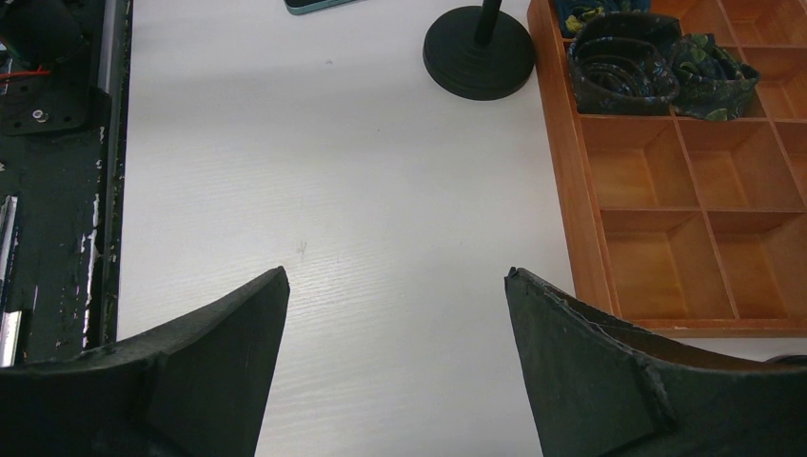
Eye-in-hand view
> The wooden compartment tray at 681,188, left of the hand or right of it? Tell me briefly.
The wooden compartment tray at 681,188 is positioned to the gripper's right.
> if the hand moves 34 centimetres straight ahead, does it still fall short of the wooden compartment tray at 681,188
nope
